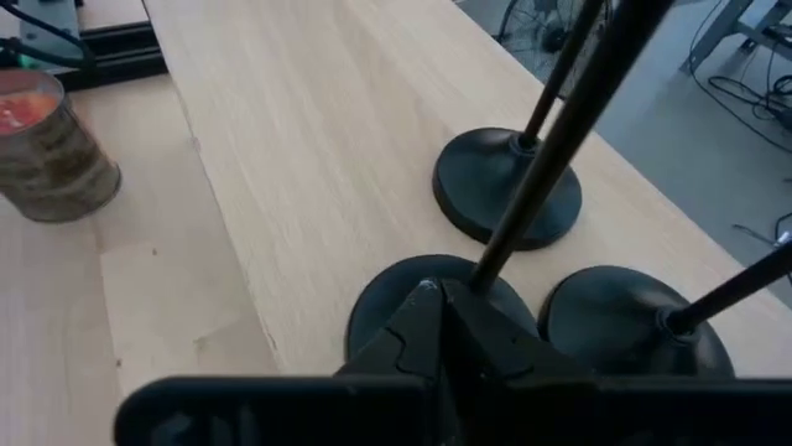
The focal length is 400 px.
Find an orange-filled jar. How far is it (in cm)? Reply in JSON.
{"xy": [58, 172], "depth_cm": 28.8}
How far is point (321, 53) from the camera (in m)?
0.234
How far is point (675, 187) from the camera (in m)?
1.589
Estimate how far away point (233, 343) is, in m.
0.279
